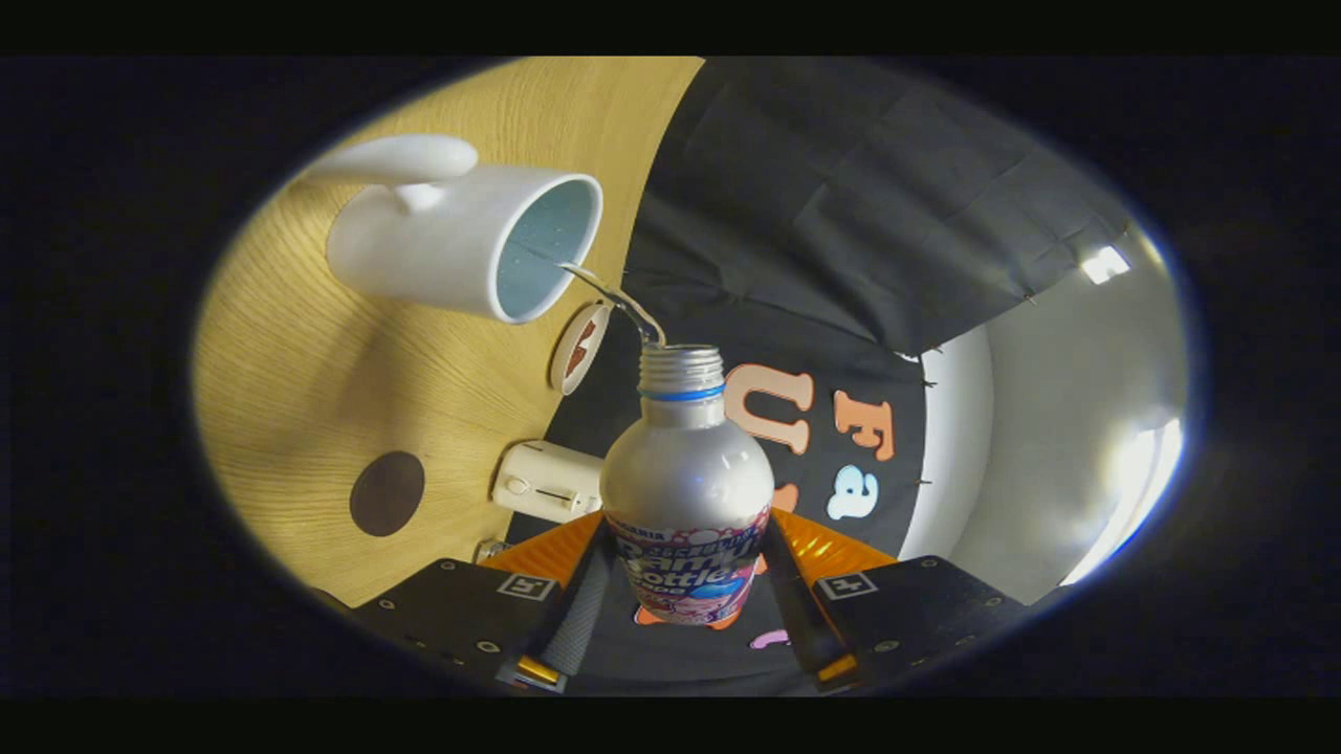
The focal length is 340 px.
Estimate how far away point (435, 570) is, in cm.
6.8
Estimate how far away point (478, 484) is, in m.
0.374
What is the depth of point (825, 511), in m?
0.879
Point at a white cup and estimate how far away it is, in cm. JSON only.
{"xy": [435, 231], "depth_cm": 6.9}
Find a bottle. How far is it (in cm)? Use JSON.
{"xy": [686, 472], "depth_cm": 10.4}
